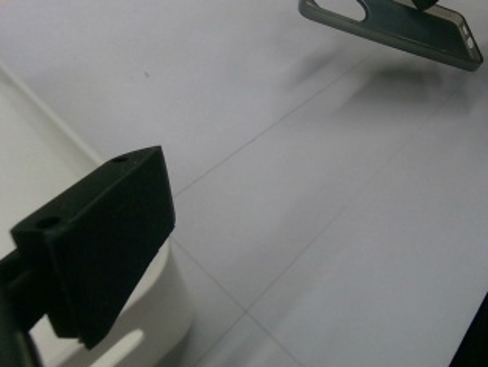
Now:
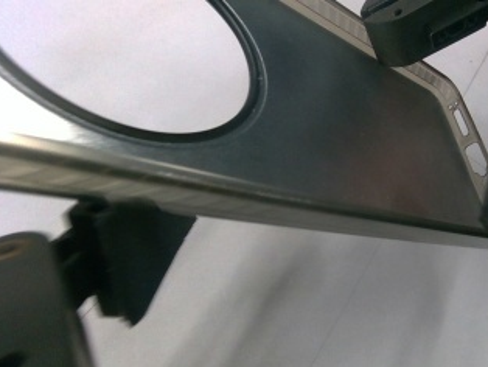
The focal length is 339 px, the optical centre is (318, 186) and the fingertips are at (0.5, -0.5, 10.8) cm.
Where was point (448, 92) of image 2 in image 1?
[459, 19]
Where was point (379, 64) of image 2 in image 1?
[419, 11]
